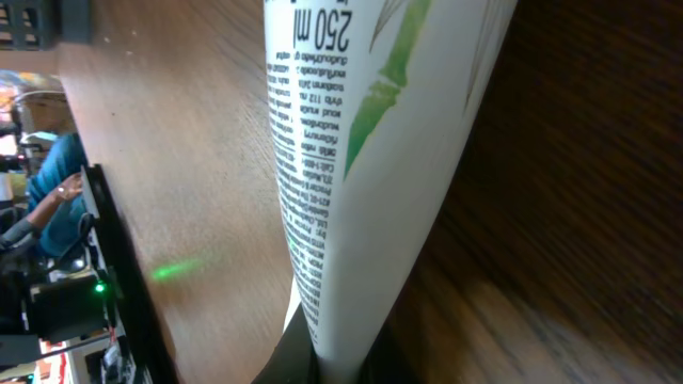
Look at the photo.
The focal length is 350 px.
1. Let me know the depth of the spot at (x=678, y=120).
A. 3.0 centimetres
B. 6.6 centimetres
B
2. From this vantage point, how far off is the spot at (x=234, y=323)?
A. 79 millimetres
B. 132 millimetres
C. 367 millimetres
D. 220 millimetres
D
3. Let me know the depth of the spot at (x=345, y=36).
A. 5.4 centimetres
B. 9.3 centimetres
A
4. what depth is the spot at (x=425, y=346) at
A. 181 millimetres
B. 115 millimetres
B
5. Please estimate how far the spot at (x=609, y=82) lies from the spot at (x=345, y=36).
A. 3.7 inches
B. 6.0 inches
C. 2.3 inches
C
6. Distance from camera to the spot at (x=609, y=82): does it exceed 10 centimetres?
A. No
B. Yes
A
